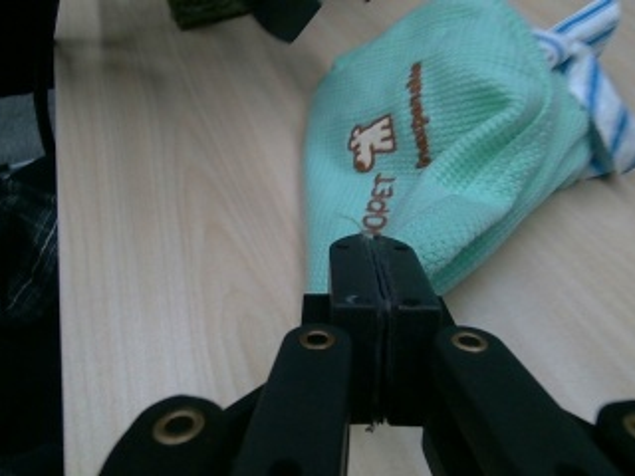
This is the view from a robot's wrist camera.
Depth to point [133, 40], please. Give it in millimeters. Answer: 304 mm
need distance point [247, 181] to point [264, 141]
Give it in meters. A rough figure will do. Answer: 0.03 m
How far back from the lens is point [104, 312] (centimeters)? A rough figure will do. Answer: 18 cm
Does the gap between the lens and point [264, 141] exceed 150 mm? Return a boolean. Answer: true
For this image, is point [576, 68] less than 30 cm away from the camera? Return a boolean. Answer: true
